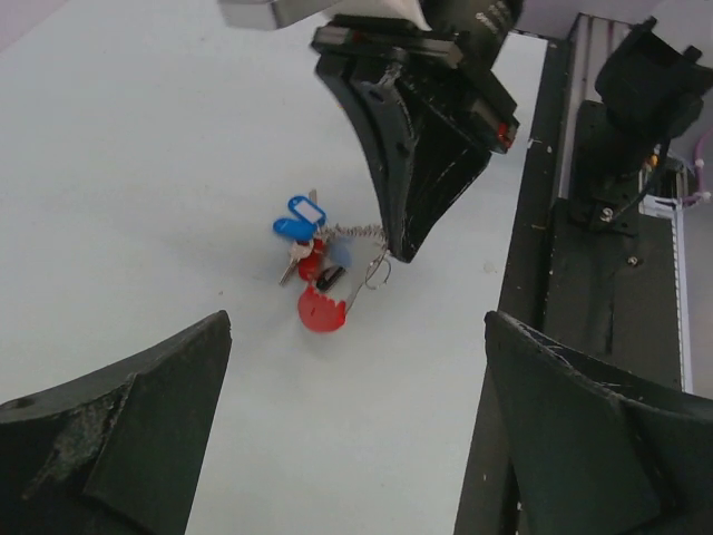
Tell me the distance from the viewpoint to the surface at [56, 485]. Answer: 7 centimeters.
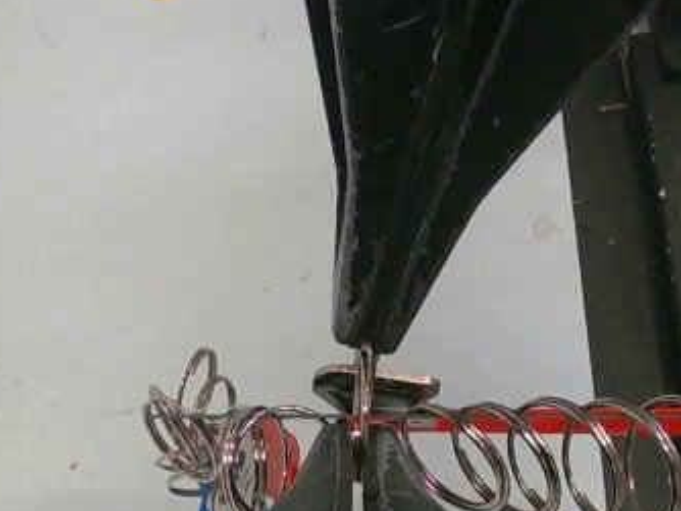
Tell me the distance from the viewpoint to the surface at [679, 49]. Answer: 42 centimeters.
